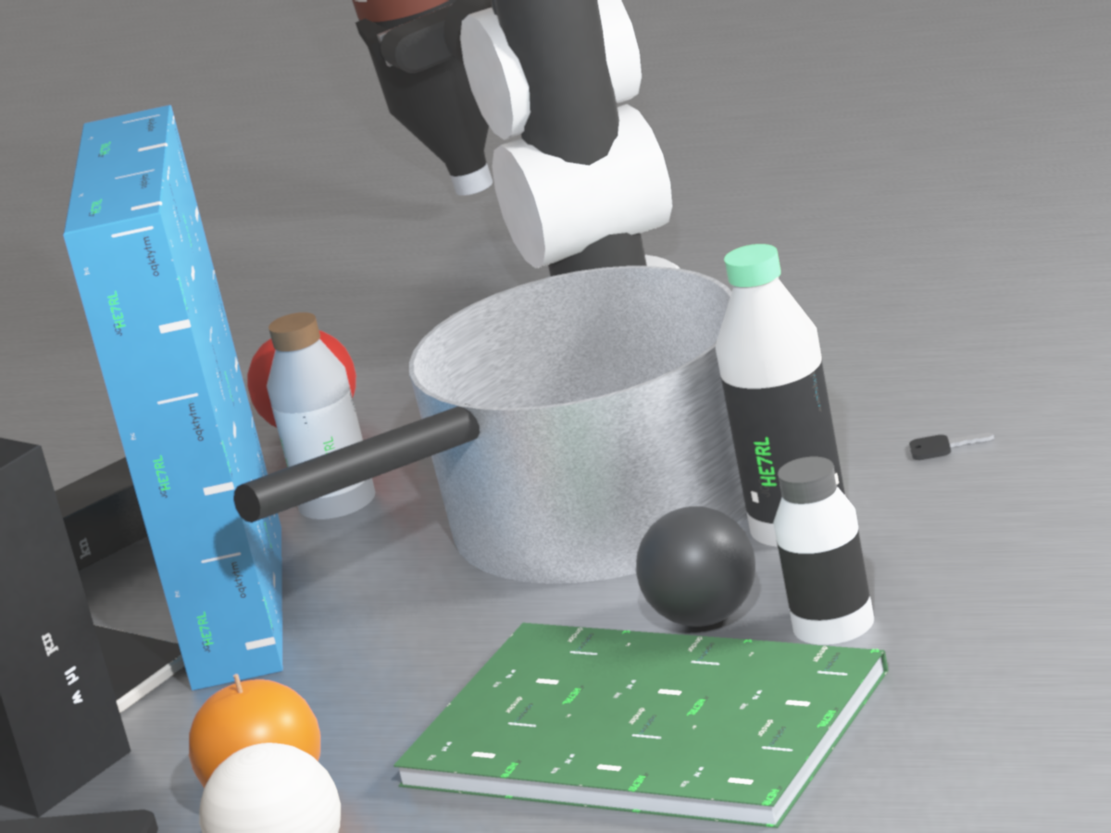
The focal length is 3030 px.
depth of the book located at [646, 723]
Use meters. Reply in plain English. Estimated at 1.58m.
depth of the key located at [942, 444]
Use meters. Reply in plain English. Estimated at 1.83m.
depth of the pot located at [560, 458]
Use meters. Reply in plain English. Estimated at 1.73m.
